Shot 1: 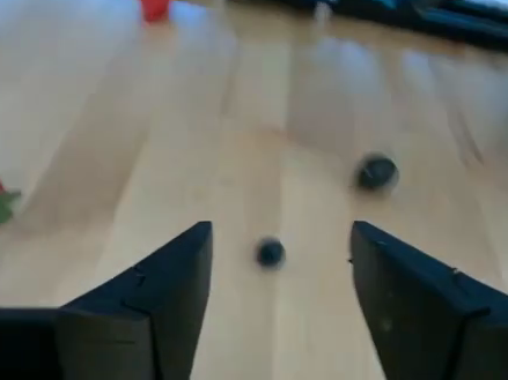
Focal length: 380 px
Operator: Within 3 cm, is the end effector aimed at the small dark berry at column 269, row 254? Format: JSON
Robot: {"result": false}
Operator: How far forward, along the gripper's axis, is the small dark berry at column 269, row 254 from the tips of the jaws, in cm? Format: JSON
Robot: {"result_cm": 7.9}
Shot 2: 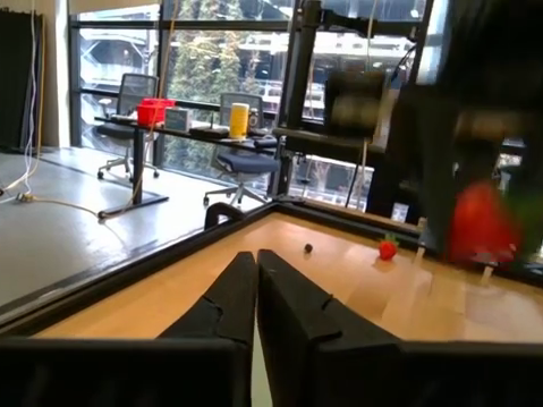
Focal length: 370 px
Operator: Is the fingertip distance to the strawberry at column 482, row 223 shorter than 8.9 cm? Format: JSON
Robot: {"result": false}
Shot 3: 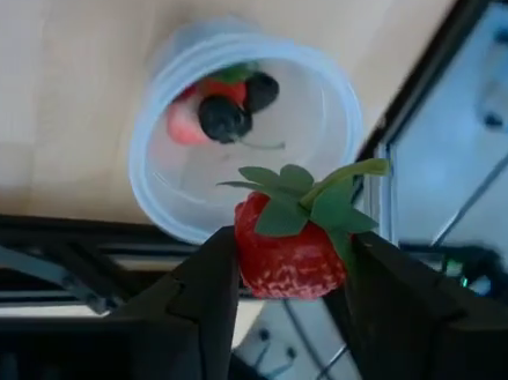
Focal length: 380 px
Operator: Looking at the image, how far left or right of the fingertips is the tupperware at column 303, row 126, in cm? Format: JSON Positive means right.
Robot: {"right_cm": 3.2}
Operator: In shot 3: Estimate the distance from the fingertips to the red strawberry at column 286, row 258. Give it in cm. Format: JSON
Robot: {"result_cm": 2.0}
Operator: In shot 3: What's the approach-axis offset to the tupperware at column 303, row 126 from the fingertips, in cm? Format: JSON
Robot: {"result_cm": 17.8}
